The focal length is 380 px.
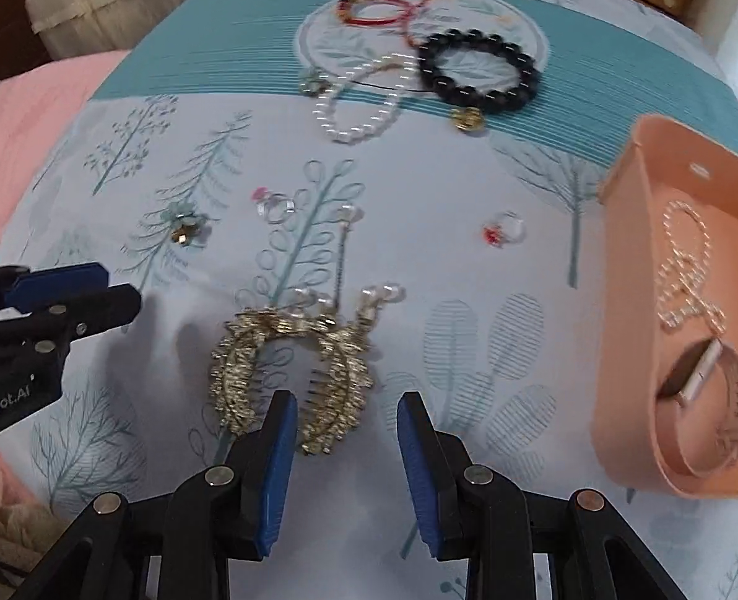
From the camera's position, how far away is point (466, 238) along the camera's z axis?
17.5 cm

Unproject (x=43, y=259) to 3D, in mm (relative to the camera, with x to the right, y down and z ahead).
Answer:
(-249, -34, 211)

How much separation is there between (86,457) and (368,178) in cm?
22.2

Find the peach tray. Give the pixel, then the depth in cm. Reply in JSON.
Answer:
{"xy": [631, 270], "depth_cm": 13.3}

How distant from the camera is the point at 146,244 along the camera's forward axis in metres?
0.20

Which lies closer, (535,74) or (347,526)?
(347,526)

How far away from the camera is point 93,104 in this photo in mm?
279

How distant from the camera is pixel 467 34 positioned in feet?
0.73

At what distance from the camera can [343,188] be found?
193mm

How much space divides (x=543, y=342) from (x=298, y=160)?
16.0 centimetres

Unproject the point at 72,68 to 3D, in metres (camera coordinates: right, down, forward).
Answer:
(-0.744, -0.612, 0.610)

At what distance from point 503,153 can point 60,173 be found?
359 mm

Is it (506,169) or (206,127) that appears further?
(206,127)

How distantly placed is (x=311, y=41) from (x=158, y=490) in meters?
0.33

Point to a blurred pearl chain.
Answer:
[689, 264]

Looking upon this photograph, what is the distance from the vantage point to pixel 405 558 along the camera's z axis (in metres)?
0.13

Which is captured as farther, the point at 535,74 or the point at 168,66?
the point at 168,66

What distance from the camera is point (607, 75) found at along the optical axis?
0.702 ft

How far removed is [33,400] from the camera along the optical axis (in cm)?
7.5
